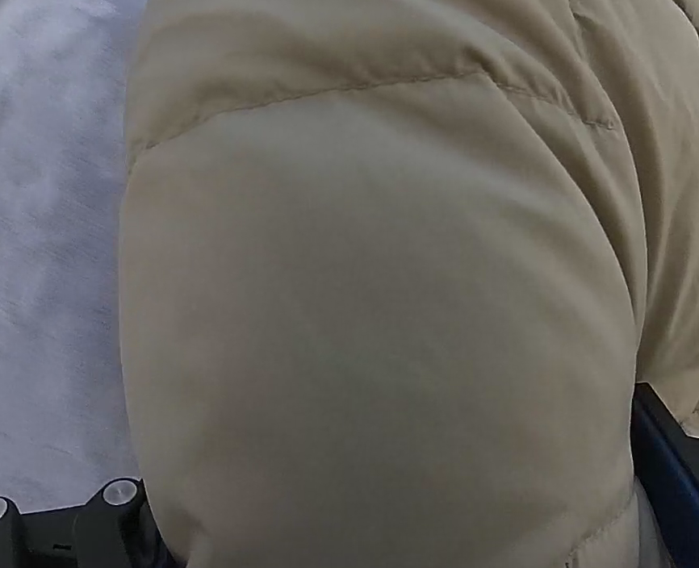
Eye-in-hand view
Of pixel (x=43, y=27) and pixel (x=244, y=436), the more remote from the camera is pixel (x=43, y=27).
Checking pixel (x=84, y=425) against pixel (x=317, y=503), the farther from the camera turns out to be pixel (x=84, y=425).
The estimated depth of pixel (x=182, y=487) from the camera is 7.5 centimetres.
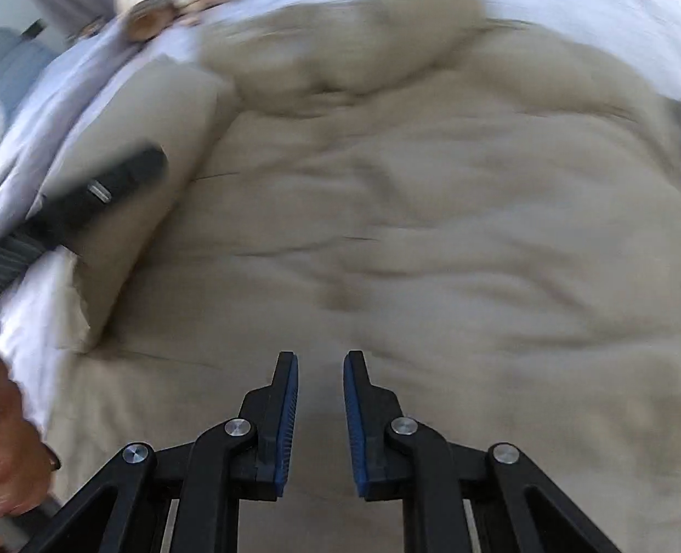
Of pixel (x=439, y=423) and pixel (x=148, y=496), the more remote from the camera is pixel (x=439, y=423).
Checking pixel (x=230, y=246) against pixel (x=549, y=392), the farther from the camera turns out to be pixel (x=230, y=246).
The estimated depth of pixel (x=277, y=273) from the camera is 19.1 centimetres.
